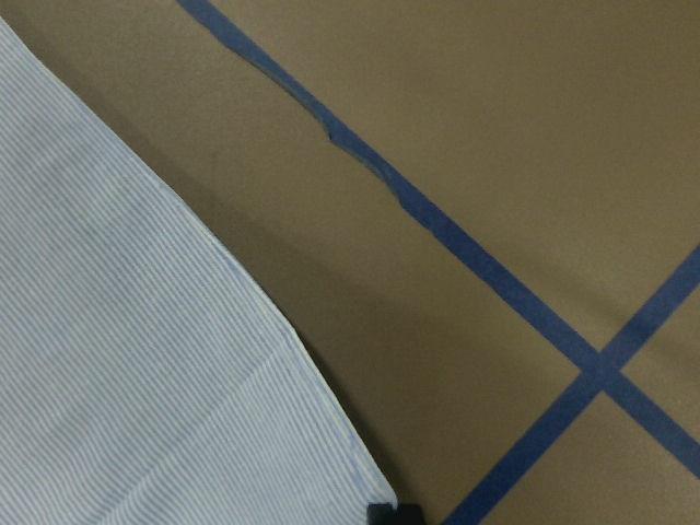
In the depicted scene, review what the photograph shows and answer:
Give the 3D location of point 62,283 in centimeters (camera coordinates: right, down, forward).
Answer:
(-12.2, 1.0, 21.3)

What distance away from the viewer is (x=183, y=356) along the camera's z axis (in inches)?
7.90

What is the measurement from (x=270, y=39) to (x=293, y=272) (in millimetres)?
104

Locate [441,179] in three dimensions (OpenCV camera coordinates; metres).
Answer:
(0.037, -0.034, 0.210)

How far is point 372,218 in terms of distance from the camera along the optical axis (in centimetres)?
21.1

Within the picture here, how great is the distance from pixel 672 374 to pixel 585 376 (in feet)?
0.107

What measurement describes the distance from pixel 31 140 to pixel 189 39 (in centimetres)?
8.3

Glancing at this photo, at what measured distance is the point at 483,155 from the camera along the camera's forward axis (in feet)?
0.688

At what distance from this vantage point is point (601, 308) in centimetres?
20.0

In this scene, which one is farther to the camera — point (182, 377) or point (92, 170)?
point (92, 170)

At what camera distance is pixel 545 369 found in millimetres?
199

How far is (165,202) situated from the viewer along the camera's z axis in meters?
0.215

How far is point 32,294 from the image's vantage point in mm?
213

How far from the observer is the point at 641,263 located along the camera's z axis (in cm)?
20.0

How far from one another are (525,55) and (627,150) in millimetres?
57

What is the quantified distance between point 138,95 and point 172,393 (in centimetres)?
13.1

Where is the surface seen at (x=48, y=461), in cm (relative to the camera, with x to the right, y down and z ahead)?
(-11.9, 7.9, 19.8)

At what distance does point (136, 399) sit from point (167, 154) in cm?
10.4

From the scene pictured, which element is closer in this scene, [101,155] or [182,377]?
[182,377]

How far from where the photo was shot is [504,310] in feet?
0.665
